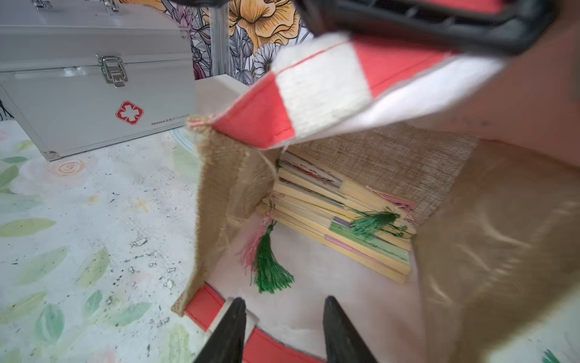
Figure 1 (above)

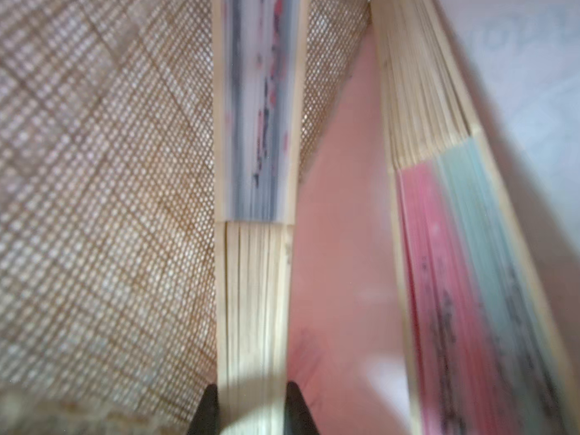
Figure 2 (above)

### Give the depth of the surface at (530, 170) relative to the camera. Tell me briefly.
Around 8.9 cm.

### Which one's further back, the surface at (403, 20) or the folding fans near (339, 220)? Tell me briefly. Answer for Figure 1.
It's the folding fans near (339, 220).

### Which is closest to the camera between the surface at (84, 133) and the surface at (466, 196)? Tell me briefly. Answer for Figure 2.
Looks like the surface at (84, 133).

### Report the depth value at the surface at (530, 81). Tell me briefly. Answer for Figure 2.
9.3 cm from the camera.

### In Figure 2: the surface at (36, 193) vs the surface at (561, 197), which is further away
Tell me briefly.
Looks like the surface at (561, 197).

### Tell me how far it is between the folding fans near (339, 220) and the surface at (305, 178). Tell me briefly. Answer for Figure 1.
Roughly 7.6 cm in a straight line.

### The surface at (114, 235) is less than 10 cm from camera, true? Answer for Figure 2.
Yep

